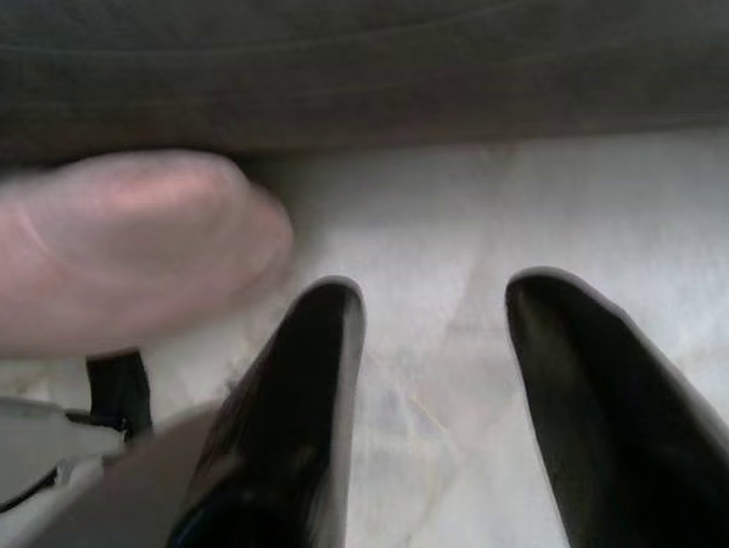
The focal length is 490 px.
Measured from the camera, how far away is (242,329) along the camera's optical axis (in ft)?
2.151

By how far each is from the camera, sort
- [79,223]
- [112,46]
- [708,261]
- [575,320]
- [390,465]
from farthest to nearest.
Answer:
[390,465] > [708,261] > [79,223] > [112,46] > [575,320]

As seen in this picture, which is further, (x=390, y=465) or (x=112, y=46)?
(x=390, y=465)

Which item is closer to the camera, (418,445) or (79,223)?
(79,223)

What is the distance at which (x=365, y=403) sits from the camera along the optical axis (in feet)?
2.050

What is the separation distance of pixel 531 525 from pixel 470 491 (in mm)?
81

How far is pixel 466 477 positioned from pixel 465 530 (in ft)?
0.218

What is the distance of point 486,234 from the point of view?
59.5 centimetres

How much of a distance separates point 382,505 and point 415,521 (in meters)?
0.046

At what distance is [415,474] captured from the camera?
0.625 metres

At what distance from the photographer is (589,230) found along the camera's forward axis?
1.884 ft

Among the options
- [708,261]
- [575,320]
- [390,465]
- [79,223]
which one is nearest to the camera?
[575,320]

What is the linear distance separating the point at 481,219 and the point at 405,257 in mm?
102

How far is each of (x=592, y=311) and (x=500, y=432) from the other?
580 mm

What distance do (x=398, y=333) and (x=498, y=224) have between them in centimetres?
18.2

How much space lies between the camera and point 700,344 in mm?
555

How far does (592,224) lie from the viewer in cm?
57.3

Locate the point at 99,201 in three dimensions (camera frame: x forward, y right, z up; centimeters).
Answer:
(32.7, -17.6, 4.8)

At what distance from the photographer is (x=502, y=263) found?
598 millimetres

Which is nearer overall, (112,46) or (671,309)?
(112,46)

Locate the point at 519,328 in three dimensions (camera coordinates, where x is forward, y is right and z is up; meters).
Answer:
(0.094, 0.029, -0.010)

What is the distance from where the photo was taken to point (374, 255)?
61.6cm

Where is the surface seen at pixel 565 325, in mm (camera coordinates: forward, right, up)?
(75, 31, -8)
